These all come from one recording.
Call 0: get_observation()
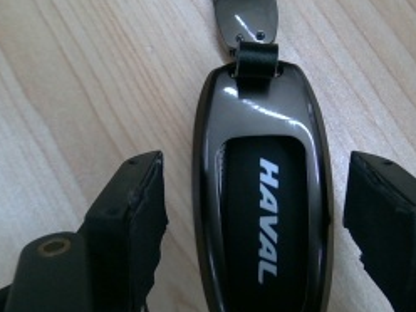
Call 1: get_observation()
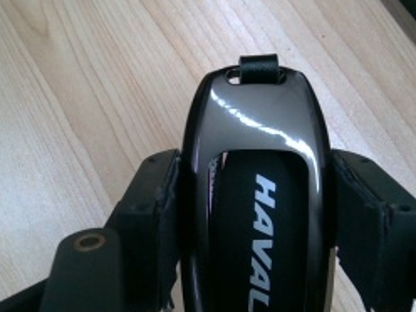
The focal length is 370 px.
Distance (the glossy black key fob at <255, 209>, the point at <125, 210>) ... 3.1 centimeters
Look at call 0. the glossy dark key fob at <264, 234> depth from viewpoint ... 10.4 centimeters
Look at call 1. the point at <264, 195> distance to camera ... 8.6 centimeters
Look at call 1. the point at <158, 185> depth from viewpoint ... 8.1 centimeters
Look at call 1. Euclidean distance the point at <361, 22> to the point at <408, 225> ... 14.5 centimeters
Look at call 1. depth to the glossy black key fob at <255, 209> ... 8.6 centimeters
